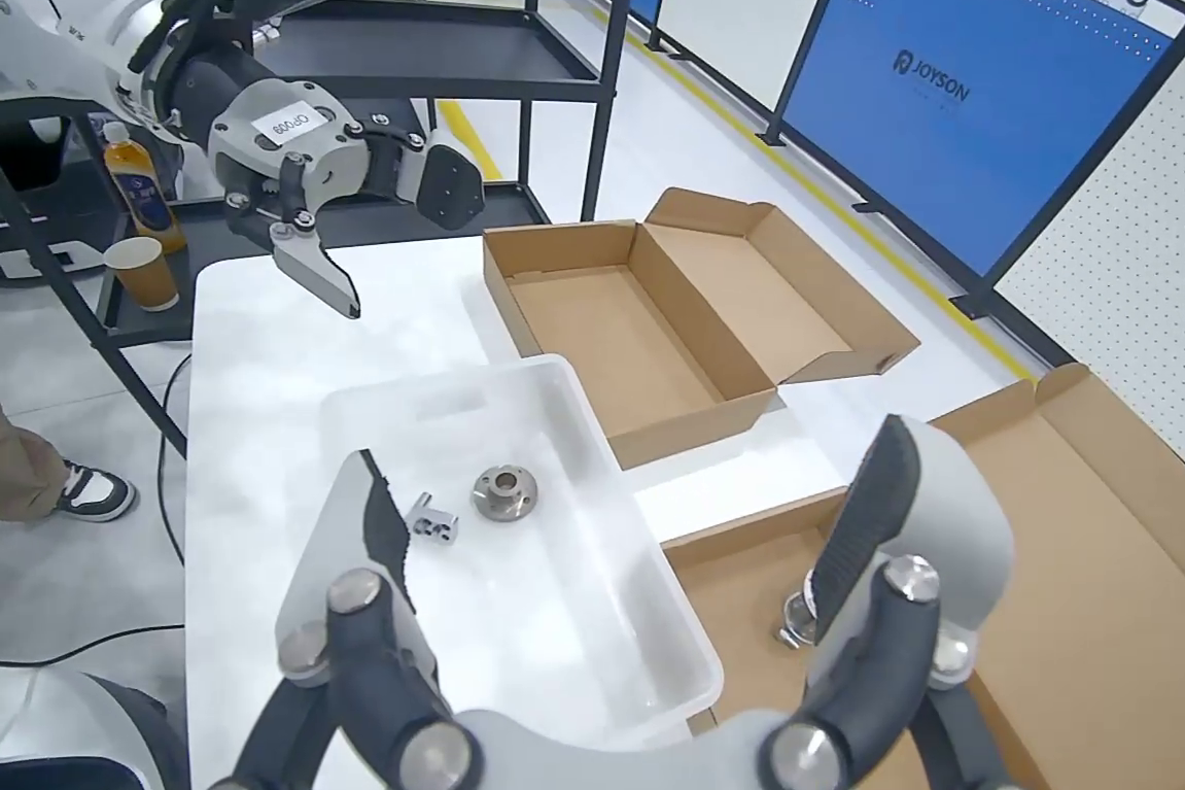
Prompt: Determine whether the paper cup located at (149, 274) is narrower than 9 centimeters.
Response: Yes.

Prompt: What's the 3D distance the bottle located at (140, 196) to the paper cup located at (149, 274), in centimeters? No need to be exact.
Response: They're about 17 centimeters apart.

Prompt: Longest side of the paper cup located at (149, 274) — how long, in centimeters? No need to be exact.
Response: My estimate is 11 centimeters.

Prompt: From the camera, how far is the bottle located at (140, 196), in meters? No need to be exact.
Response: Approximately 0.74 meters.

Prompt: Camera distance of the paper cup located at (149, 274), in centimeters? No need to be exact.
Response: It's 69 centimeters away.

